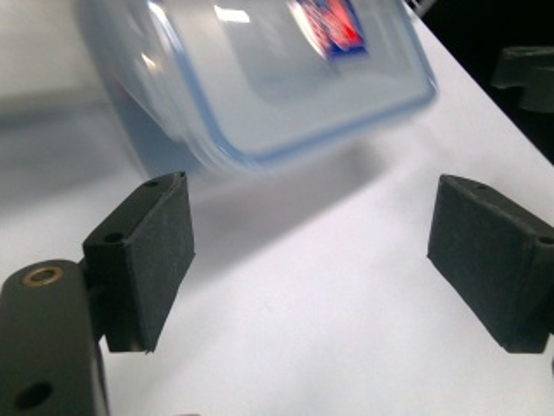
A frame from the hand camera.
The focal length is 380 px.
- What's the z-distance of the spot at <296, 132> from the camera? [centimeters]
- About 15.4 cm
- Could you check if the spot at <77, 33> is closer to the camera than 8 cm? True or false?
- False
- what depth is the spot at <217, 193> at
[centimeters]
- About 19.9 cm
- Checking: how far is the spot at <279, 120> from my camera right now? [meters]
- About 0.151 m
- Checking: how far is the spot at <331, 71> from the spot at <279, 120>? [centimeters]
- About 5.1 cm
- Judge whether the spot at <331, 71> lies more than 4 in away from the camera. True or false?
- True
